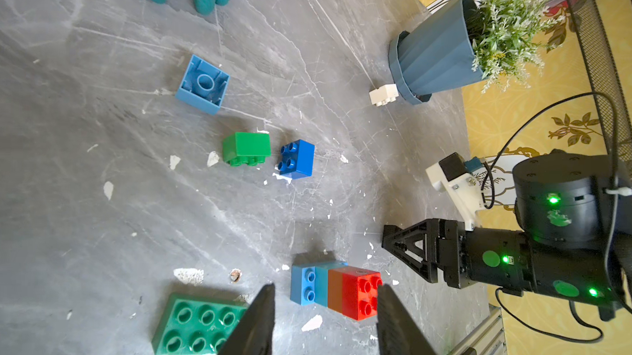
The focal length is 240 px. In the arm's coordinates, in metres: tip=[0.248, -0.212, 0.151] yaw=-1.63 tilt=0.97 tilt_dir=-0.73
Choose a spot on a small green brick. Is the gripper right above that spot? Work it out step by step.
Small green brick: pixel (197, 324)
Where the gripper would land: (207, 260)
Gap right in the picture: about -0.009 m
Gap up in the picture: about -0.039 m
Picture right, in the arm's axes = (cos(yaw), sin(yaw)) = (cos(-1.63), sin(-1.63)) = (-0.059, -0.998)
Picture up, in the arm's axes = (-sin(yaw), cos(yaw)) = (0.998, -0.059)
Move = gap right * picture right + gap up * picture up = -0.009 * (-0.059, -0.998) + (-0.039) * (0.998, -0.059) = (-0.038, 0.011) m
Goal = tip + move = (0.248, -0.212) + (-0.038, 0.011) = (0.210, -0.201) m
Distance to move = sqrt((-0.038)^2 + 0.011^2) = 0.040 m
Lined up (within 0.02 m)? 0.040 >= 0.02, so no
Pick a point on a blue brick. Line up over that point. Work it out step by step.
Blue brick: pixel (202, 89)
Where the gripper would land: (207, 260)
Gap right in the picture: about -0.024 m
Gap up in the picture: about 0.126 m
Picture right, in the arm's axes = (cos(yaw), sin(yaw)) = (cos(-1.63), sin(-1.63)) = (-0.059, -0.998)
Picture up, in the arm's axes = (-sin(yaw), cos(yaw)) = (0.998, -0.059)
Move = gap right * picture right + gap up * picture up = -0.024 * (-0.059, -0.998) + 0.126 * (0.998, -0.059) = (0.127, 0.017) m
Goal = tip + move = (0.248, -0.212) + (0.127, 0.017) = (0.375, -0.195) m
Distance to move = sqrt(0.127^2 + 0.017^2) = 0.128 m
Lined up to begin with (within 0.02 m)? 0.128 >= 0.02, so no
